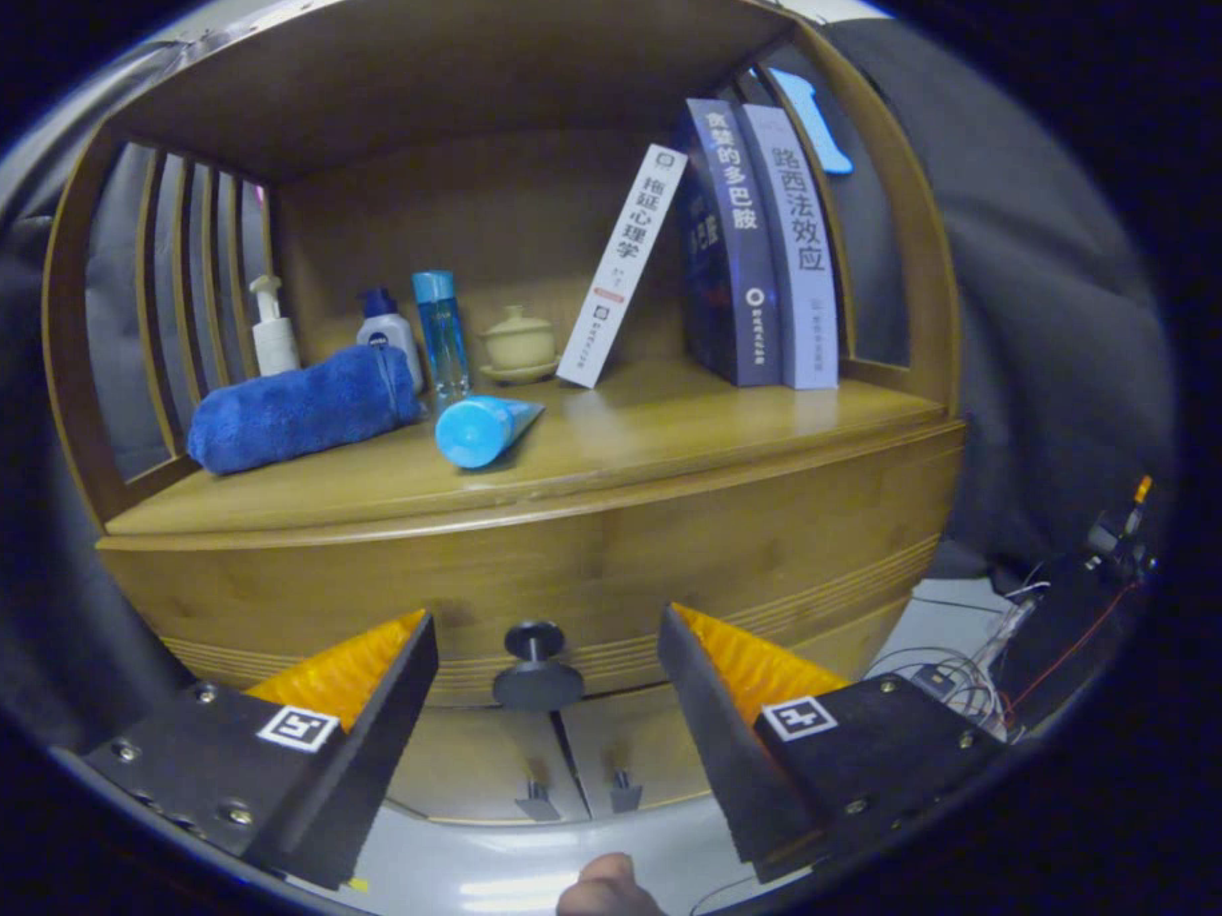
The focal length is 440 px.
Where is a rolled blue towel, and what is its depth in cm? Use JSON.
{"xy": [299, 409], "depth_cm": 25.1}
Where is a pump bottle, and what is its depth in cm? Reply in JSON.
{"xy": [271, 330], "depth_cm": 37.2}
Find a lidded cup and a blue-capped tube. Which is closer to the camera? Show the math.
Lidded cup: at (518, 343), depth ~ 39.0 cm
Blue-capped tube: at (484, 429), depth ~ 18.3 cm
Depths: 18.3 < 39.0
Closer: blue-capped tube
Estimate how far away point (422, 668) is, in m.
0.121
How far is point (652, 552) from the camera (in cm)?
17.4
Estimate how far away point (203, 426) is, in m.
0.223
